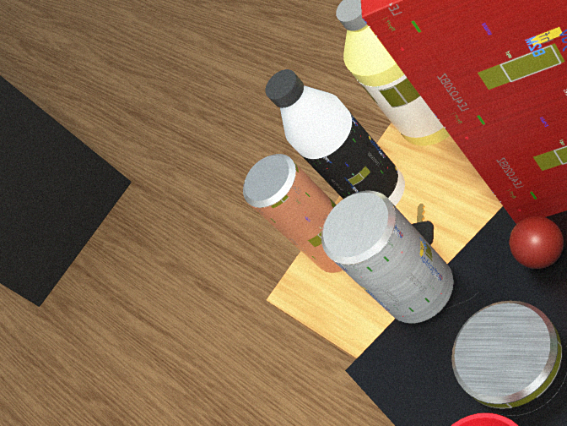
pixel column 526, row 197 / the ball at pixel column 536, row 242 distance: 0.05 m
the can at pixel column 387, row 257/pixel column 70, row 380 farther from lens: Pixel column 70, row 380
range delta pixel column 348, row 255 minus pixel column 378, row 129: -1.27 m
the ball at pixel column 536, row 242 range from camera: 0.81 m
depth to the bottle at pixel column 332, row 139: 0.87 m
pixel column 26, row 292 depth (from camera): 2.31 m
